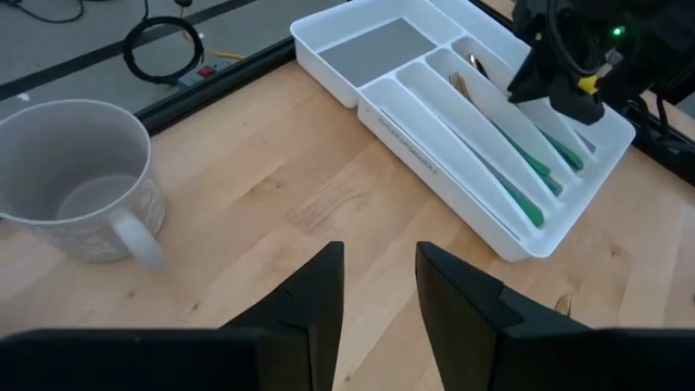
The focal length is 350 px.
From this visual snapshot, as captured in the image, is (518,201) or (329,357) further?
(518,201)

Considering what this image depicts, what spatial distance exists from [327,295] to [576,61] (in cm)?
37.7

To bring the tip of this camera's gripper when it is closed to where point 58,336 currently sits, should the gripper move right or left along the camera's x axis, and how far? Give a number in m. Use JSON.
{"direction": "left", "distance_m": 0.040}

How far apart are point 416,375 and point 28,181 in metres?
0.343

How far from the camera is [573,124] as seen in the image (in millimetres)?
503

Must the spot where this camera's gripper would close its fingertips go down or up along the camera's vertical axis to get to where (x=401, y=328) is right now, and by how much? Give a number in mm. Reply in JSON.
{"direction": "down", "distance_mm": 99}

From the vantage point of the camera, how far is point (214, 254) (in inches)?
12.41

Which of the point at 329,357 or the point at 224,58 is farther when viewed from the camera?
the point at 224,58

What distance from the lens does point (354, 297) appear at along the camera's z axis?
1.065ft

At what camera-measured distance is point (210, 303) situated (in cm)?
29.4

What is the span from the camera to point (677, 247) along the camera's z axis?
1.462 ft

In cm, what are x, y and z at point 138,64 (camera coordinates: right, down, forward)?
(-84.9, -53.9, 139.6)

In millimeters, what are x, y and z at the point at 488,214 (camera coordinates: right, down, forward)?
(138, 16, 352)

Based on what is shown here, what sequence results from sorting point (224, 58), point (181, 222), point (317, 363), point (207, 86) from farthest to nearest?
point (224, 58) → point (207, 86) → point (181, 222) → point (317, 363)

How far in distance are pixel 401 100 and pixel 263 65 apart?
0.172 meters

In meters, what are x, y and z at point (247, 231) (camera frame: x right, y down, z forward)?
(-0.098, 0.031, 0.332)

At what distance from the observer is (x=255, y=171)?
36.7 centimetres

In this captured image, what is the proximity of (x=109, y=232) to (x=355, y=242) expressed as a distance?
0.676 feet

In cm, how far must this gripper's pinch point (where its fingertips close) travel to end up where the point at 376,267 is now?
23.9

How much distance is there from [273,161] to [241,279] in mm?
131

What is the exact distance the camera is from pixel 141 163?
295 millimetres

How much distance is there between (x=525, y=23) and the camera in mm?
344

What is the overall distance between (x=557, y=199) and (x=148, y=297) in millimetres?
453

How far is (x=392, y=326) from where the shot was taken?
0.319 meters

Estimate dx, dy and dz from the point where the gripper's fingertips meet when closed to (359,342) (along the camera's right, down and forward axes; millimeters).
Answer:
(-2, 106, 196)

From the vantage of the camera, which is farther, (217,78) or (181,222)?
(217,78)

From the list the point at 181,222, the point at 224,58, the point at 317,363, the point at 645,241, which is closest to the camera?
the point at 317,363
